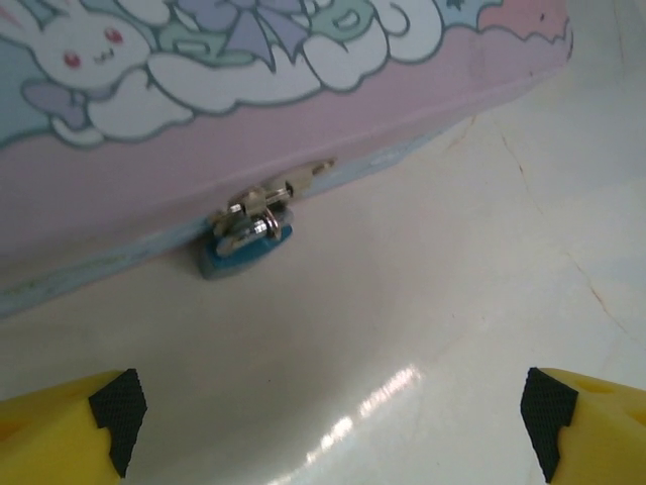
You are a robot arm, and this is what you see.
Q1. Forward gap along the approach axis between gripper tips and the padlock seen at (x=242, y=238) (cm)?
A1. 1.5

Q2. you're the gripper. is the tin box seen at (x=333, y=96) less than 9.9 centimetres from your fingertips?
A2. Yes

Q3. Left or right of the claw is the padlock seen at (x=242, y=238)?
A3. left

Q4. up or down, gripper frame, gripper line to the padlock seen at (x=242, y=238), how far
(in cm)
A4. up 3.2

